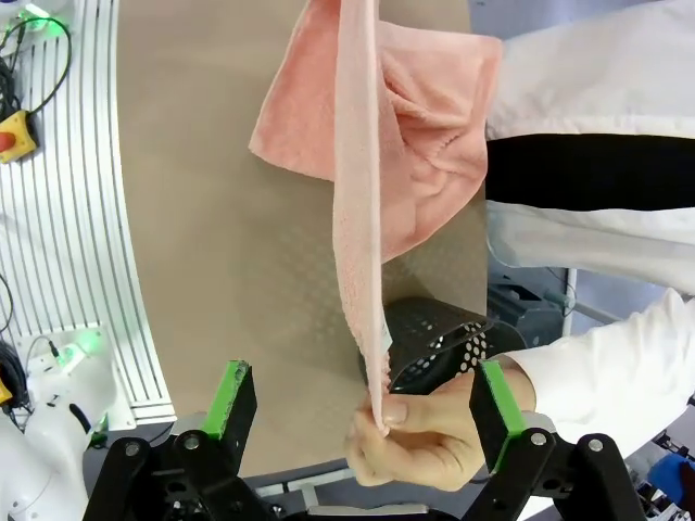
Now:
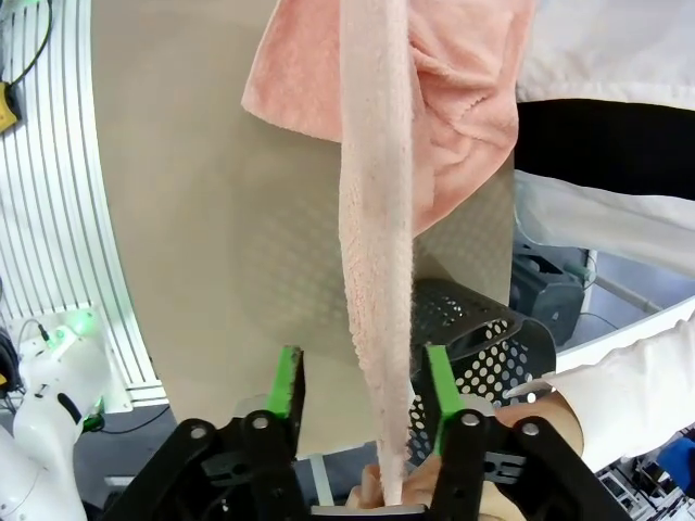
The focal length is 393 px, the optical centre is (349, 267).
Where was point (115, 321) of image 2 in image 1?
[122, 341]
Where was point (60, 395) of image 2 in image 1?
[71, 405]
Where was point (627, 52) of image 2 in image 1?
[579, 90]
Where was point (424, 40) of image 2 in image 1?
[404, 87]
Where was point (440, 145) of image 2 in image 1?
[419, 180]
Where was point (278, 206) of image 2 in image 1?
[279, 233]
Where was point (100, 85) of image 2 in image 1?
[123, 120]
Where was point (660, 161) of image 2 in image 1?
[608, 180]
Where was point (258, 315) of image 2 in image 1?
[261, 330]
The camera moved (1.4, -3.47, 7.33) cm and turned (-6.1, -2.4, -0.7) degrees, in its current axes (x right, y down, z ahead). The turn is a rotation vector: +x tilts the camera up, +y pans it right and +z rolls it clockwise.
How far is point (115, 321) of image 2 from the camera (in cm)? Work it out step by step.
In image 1: (122, 341)
Lens distortion: too large to triangulate
Estimated depth ≈ 64.1 cm
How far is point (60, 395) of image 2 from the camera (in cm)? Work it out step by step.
In image 1: (71, 405)
Lens distortion: too large to triangulate
Estimated depth ≈ 48.0 cm
